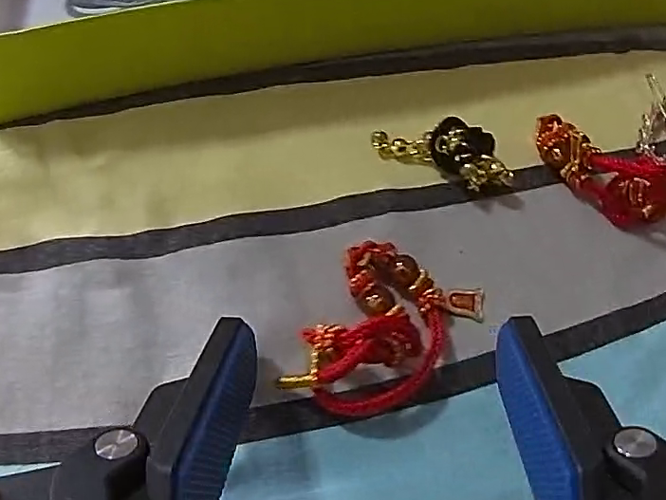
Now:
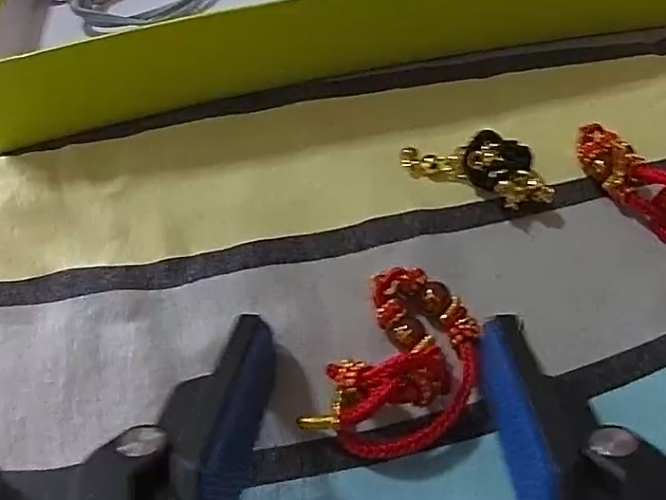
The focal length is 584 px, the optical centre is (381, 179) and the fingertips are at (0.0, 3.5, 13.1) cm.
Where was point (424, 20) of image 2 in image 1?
[396, 12]
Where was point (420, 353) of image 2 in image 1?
[391, 318]
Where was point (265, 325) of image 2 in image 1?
[245, 326]
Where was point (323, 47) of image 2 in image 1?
[301, 35]
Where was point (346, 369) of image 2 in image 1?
[323, 331]
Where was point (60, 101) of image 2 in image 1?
[44, 79]
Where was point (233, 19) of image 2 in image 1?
[213, 5]
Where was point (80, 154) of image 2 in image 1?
[65, 129]
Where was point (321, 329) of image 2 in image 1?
[298, 296]
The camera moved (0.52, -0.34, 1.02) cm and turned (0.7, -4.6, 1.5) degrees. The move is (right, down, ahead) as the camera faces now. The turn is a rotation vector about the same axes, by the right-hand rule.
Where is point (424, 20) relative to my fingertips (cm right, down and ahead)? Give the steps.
In image 1: (396, 12)
Lens distortion: too large to triangulate
Depth ≈ 16.7 cm
Right of the camera ≈ 1.3 cm
Down from the camera ≈ -4.7 cm
From the fingertips = (right, down, depth) - fingertips = (1.3, -4.7, 16.7) - (0.0, 3.5, 13.1) = (1.3, -8.2, 3.6) cm
Between the fingers? no
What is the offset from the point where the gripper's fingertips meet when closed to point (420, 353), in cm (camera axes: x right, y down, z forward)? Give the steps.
In image 1: (391, 318)
Lens distortion: small
With the camera's turn undone = (391, 318) rotated by (-0.7, 4.6, -1.5) degrees = (442, 325)
Disparity in y = 325 - 353 = -28 px
Pixels from centre = 325 - 179 = 146 px
Depth = (focal length × move down - pixels from centre × move ahead) / disparity = (584 × (-0.34) - 146 × 1.02) / (-28) = (-198.56 - 148.92) / (-28) = -347.48 / (-28) = 12.4 cm
Right of the camera = (x - centre x) × depth / focal length = (420 - 381) × 12.4 / 584 = 0.8 cm
Down from the camera = (y - centre y) × depth / focal length = (353 - 179) × 12.4 / 584 = 3.7 cm
From the fingertips = (right, down, depth) - fingertips = (0.8, 3.7, 12.4) - (0.0, 3.5, 13.1) = (0.8, 0.2, -0.7) cm
Between the fingers? yes
